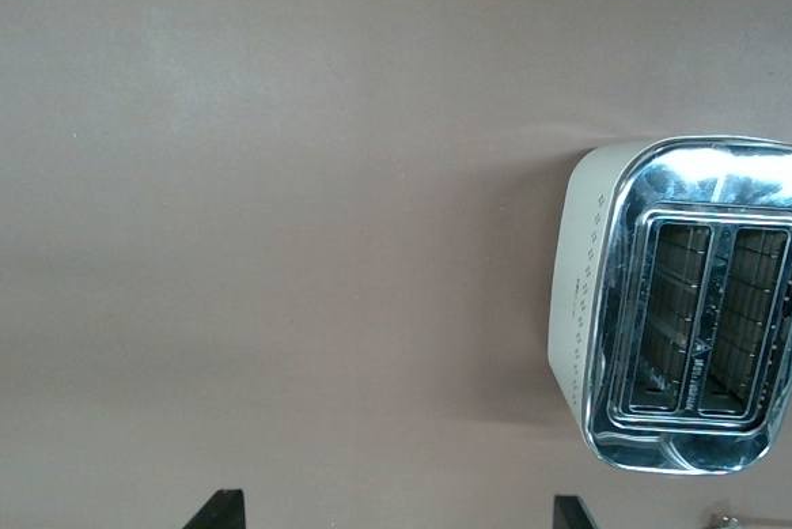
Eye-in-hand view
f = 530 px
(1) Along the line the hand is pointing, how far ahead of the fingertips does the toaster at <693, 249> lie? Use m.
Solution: Looks like 0.219 metres.
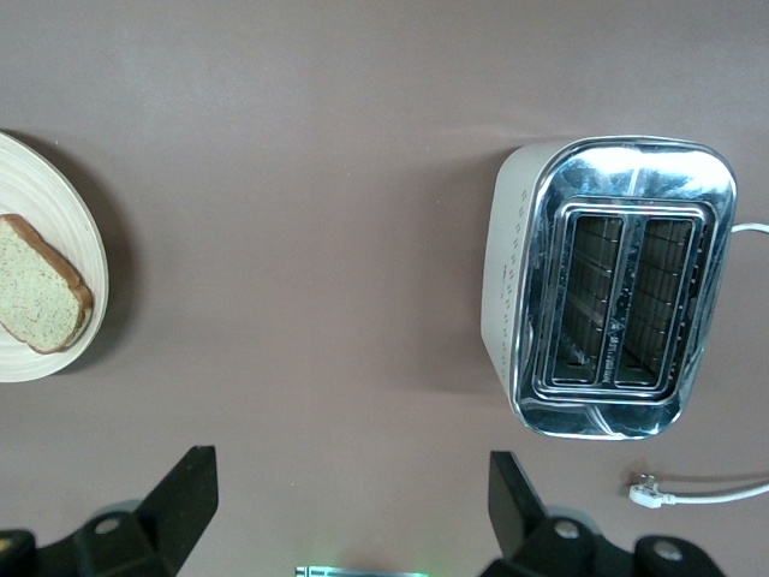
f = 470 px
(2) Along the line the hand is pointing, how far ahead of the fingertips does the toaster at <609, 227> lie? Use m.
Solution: Looks like 0.208 metres.
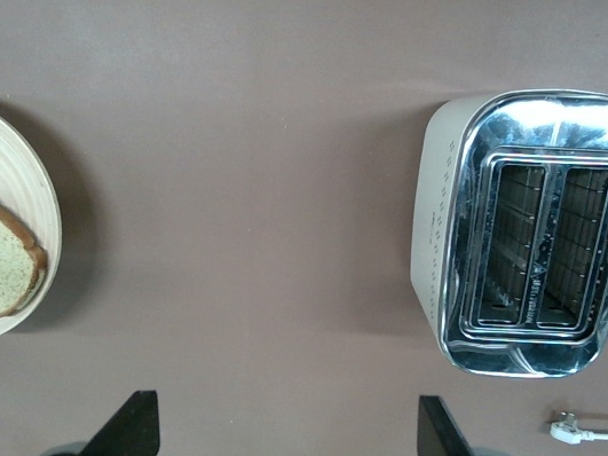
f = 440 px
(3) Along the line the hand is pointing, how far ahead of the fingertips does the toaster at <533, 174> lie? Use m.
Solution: Looks like 0.208 metres.
